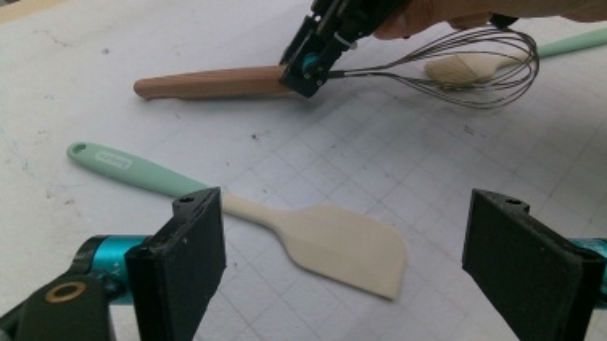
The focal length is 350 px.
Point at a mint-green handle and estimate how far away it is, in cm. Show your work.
Position in the image: (119, 164)
Opposite edges: (132, 184), (141, 158)
Size in the image = sqrt((141 - 132)^2 + (184 - 158)^2) = 28 px
Actual size: about 1.6 cm
Depth = focal length * actual size / size in the image = 350 * 1.6 / 28 = 20.0 cm
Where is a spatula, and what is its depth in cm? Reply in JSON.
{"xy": [346, 246], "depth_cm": 18.7}
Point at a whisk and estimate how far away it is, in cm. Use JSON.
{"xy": [251, 81], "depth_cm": 23.1}
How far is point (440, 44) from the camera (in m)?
0.292
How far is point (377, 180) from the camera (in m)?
0.213
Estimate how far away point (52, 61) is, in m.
0.268
